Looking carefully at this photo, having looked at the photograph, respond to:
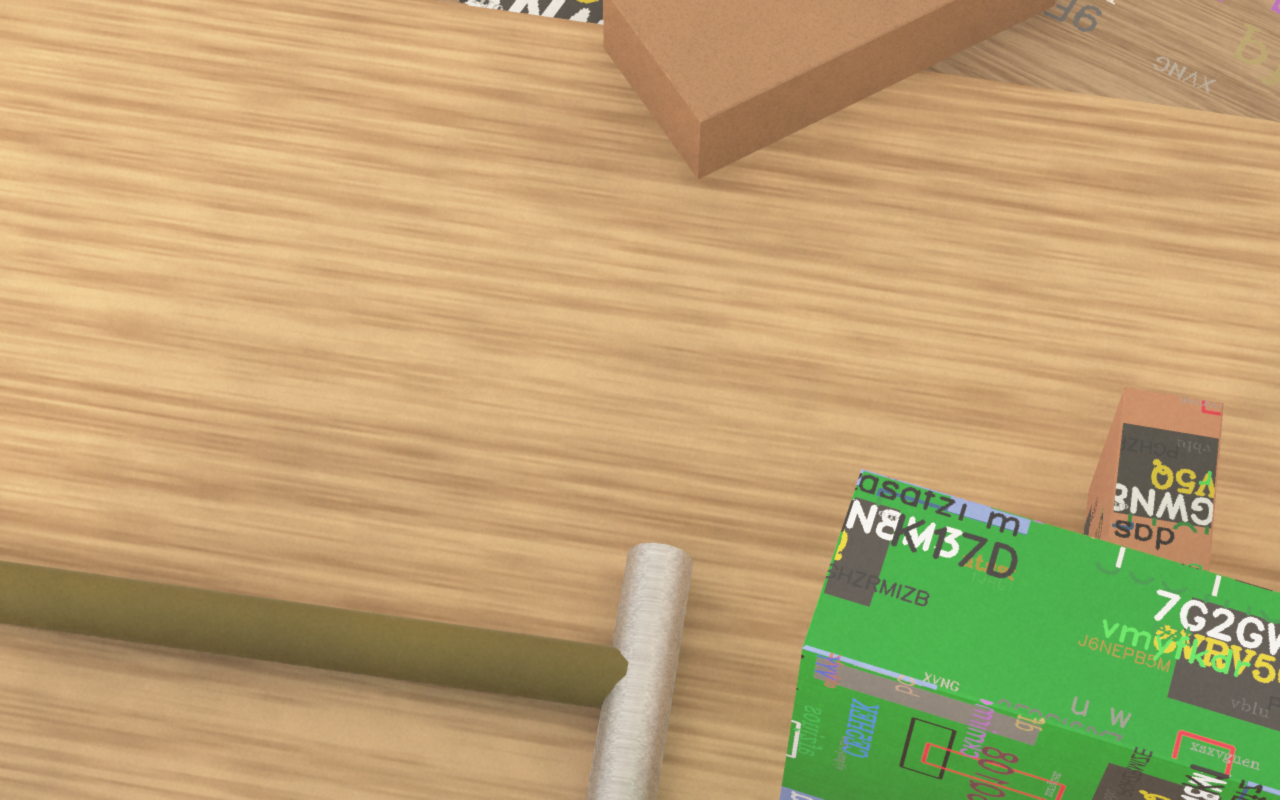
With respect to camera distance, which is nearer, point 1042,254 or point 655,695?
point 655,695

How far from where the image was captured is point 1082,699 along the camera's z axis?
0.67 m

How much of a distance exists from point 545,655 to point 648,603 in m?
0.05

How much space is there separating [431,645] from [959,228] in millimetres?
309

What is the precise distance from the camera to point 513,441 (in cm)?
106.3

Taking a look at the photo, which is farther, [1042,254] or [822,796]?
[1042,254]

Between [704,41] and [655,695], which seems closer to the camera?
[655,695]

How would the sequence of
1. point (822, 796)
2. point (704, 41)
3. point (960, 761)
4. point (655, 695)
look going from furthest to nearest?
point (704, 41) → point (655, 695) → point (822, 796) → point (960, 761)

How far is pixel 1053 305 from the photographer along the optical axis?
109.7cm

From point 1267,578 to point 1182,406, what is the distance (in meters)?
0.11

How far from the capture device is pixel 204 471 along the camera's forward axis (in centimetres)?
105.5

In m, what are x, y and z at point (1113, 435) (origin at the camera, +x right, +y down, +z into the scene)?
(0.186, 0.014, 0.987)

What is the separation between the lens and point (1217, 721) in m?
0.67

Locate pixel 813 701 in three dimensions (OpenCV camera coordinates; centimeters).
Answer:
(4.9, 8.5, 70.9)

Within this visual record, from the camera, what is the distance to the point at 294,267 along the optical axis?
43.49 inches

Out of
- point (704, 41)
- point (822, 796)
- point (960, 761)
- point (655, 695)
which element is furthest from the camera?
point (704, 41)

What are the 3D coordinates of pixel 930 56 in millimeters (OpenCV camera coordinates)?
(133, -157, 1151)

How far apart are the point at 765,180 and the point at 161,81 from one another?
28.0cm

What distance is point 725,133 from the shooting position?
3.635 ft

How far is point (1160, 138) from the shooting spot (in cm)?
114.0

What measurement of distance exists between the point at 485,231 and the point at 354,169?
0.224 ft

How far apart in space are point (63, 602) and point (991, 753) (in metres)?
0.44

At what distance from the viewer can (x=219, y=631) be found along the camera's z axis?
3.263ft
